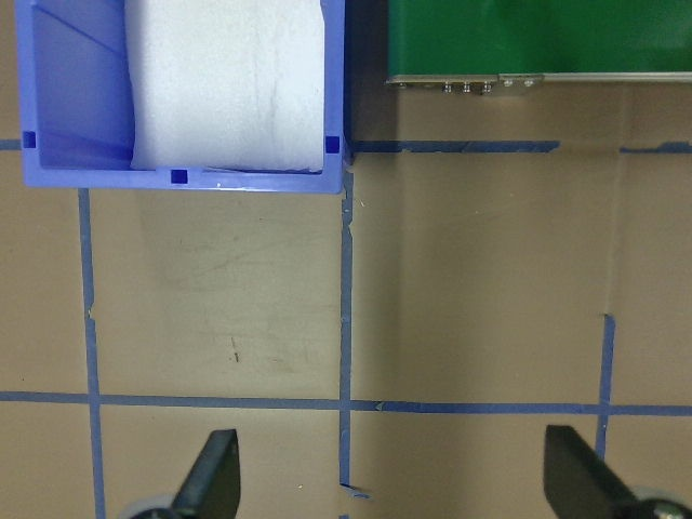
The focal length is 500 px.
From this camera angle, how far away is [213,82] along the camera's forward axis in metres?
0.41

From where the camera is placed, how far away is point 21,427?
0.49 m

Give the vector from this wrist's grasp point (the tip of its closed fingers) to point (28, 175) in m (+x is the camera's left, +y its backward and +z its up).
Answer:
(0.214, -0.153, 0.111)

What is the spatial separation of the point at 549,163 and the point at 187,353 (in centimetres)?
37.0

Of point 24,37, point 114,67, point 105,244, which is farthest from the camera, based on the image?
point 105,244

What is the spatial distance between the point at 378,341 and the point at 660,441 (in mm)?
280

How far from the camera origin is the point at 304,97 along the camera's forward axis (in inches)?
15.98

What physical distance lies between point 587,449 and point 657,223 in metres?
0.38

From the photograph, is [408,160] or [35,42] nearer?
[35,42]

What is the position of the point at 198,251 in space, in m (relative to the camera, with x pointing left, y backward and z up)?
(0.139, -0.456, 0.007)

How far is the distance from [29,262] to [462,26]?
427 millimetres

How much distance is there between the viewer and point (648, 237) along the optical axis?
441 millimetres

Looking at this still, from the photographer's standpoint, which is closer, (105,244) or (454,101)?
(454,101)

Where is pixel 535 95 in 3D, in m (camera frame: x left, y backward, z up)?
(-0.158, -0.427, 0.139)

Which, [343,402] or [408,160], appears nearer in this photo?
[408,160]

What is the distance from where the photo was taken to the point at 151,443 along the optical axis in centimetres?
48.4

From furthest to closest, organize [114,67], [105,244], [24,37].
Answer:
[105,244], [114,67], [24,37]

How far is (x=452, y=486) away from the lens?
1.570 feet

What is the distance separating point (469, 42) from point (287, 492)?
0.43 metres

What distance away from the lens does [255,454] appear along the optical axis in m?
0.48

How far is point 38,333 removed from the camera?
0.47 metres

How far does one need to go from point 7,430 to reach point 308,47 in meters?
0.46

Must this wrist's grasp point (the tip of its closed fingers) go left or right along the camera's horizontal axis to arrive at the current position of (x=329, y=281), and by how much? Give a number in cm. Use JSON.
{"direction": "left", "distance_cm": 3.1}

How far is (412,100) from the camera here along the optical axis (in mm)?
432

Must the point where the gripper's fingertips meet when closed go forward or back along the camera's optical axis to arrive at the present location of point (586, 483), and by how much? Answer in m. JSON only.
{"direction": "back", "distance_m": 0.042}

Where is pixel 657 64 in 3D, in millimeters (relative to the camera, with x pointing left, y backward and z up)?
(-220, -356, 139)

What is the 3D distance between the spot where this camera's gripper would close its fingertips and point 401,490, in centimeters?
36.2
